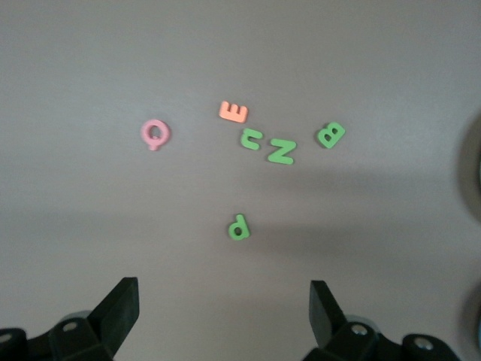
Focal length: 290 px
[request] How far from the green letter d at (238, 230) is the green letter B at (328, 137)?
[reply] Around 169 mm
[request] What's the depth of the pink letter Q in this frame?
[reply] Around 369 mm
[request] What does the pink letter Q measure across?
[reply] Around 34 mm
